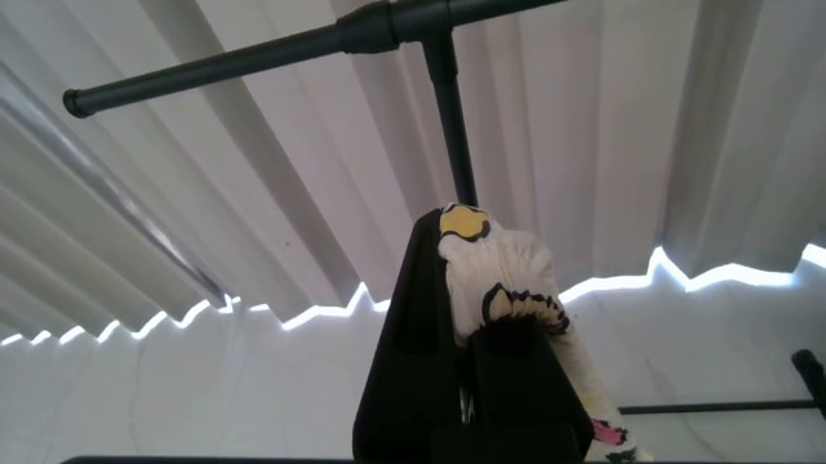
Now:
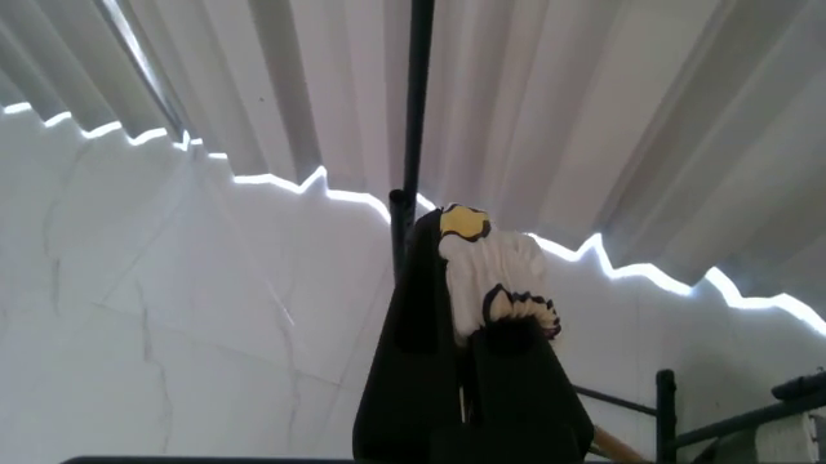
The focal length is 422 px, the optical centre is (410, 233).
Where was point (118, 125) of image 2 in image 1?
[163, 315]
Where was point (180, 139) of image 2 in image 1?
[223, 303]
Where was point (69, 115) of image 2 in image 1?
[117, 323]
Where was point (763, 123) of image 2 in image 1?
[783, 90]
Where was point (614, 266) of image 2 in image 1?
[690, 275]
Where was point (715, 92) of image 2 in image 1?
[721, 81]
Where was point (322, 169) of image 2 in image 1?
[362, 285]
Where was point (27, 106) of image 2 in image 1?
[80, 329]
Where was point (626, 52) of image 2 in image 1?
[619, 79]
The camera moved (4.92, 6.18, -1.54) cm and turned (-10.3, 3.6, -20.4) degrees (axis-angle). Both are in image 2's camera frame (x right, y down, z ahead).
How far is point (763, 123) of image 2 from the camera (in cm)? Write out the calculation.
In image 1: (783, 90)
Lens distortion: small
With the camera's turn undone = (783, 90) rotated by (10.3, -3.6, 20.4) degrees = (794, 151)
Parallax in x = 794 - 763 = 31 px
Pixels from centre = 794 - 410 = 384 px
Depth = (focal length * move right - pixels from centre * move ahead) / parallax = (422 * 4.92 - 384 * (-1.54)) / 31 = (2076.24 - (-591.36)) / 31 = 2667.6 / 31 = 86.1 cm
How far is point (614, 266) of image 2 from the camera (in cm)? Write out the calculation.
In image 1: (690, 275)
Lens distortion: small
With the camera's turn undone = (690, 275) rotated by (10.3, -3.6, 20.4) degrees = (631, 286)
Parallax in y = 286 - 266 = 20 px
Pixels from centre = 286 - 233 = 53 px
Depth = (focal length * move down - pixels from centre * move ahead) / parallax = (422 * 6.18 - 53 * (-1.54)) / 20 = (2607.96 - (-81.62)) / 20 = 2689.58 / 20 = 134.5 cm
